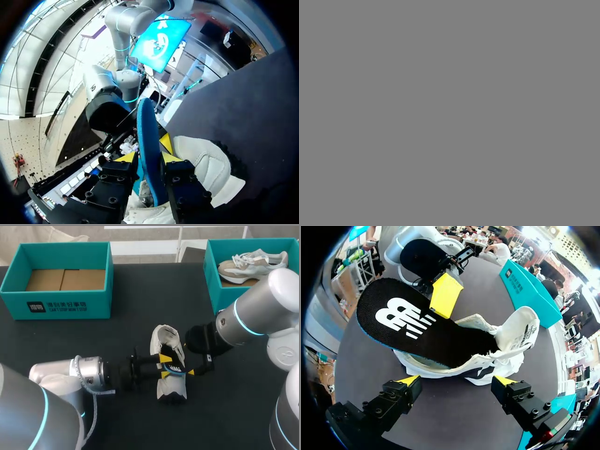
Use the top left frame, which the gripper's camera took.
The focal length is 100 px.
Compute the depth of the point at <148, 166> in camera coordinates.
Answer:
Roughly 8.8 centimeters from the viewpoint.
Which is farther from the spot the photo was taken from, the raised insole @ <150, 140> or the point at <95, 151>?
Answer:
The point at <95, 151>, it's more distant.
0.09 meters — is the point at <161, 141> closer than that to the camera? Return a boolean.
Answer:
False
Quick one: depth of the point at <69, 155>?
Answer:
497.2 centimeters, roughly.
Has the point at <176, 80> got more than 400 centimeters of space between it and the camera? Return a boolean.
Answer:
True
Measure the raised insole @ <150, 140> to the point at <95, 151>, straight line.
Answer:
805.8 centimeters or so.
